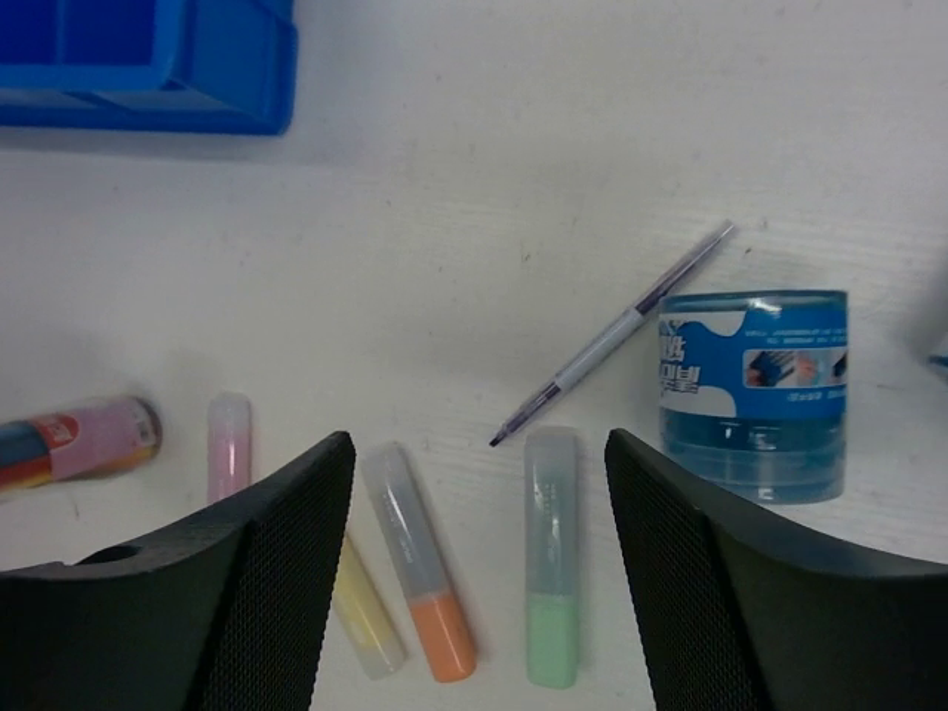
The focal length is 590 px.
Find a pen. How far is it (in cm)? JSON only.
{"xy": [630, 319], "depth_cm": 25.5}
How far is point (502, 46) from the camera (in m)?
0.27
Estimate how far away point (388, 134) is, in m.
0.29
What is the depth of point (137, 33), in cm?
30.0
